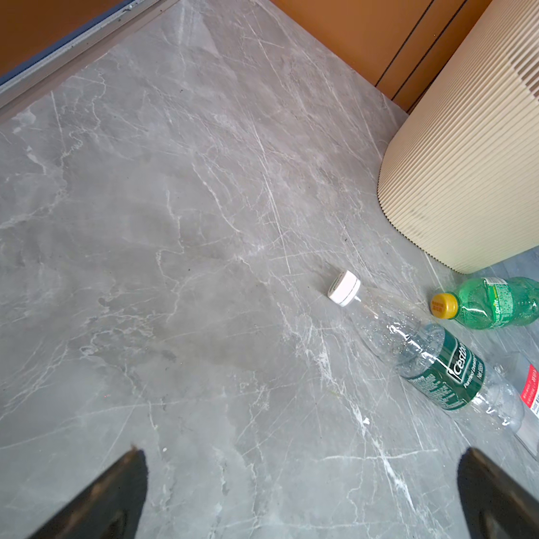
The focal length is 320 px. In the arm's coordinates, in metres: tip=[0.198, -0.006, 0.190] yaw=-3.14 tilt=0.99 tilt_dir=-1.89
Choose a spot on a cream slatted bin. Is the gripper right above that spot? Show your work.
Cream slatted bin: pixel (504, 165)
Spot straight below the gripper: (192, 461)
Gap right in the image ~ 0.232 m
Gap up in the image ~ 0.237 m
Image right, in the arm's axes = (cos(yaw), sin(yaw)) = (cos(-3.14), sin(-3.14)) = (-1.000, -0.002)
Image up, in the arm's axes = (-sin(yaw), cos(yaw)) = (0.002, -1.000)
Move = gap right * image right + gap up * image up = 0.232 * (-1.000, -0.002) + 0.237 * (0.002, -1.000) = (-0.232, -0.237) m
Goal = tip + move = (0.198, -0.006) + (-0.232, -0.237) = (-0.034, -0.243) m
Distance to move = sqrt((-0.232)**2 + (-0.237)**2) = 0.332 m
Lined up (within 0.02 m)? 0.332 >= 0.02, so no
